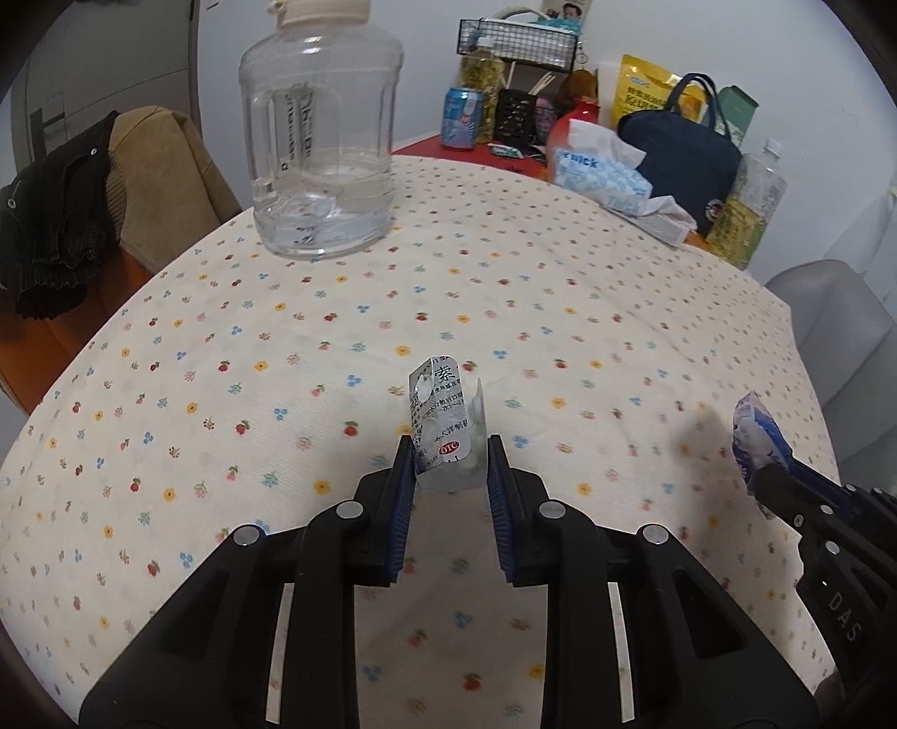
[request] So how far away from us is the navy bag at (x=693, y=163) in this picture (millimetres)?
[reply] approx. 386 mm
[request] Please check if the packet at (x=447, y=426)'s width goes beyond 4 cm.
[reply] no
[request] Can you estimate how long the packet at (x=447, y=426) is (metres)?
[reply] approx. 0.05 m
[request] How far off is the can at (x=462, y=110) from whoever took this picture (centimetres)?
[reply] approx. 46 cm
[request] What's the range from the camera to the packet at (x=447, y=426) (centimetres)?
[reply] approx. 11 cm
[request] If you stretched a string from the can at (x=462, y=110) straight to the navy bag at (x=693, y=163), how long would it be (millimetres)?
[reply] approx. 393 mm
